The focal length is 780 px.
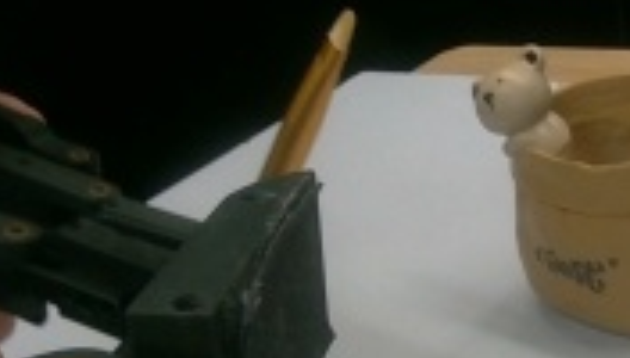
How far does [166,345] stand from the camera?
7.5cm

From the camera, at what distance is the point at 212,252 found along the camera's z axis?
3.51 inches

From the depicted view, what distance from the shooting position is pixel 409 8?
1510 mm

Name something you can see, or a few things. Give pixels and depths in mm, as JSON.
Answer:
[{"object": "tan pot", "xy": [621, 227], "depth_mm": 243}]

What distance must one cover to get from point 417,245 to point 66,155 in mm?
199

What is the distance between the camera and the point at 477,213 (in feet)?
1.290

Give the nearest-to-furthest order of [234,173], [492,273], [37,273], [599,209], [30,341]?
[37,273]
[599,209]
[492,273]
[30,341]
[234,173]

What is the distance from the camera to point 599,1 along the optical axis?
1.390m

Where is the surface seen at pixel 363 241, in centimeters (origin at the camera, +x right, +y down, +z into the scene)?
(2.6, 3.3, 40.8)

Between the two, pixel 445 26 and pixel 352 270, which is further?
pixel 445 26

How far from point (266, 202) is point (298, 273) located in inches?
0.42

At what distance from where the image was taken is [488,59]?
25.44 inches

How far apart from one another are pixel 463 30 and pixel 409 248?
1188 mm

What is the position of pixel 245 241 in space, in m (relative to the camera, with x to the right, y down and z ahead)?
(-0.007, 0.007, 0.091)

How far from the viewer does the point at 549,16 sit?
1.440 meters

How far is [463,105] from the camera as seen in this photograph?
0.524 m

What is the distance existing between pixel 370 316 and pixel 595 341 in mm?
107

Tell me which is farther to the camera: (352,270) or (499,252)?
(352,270)
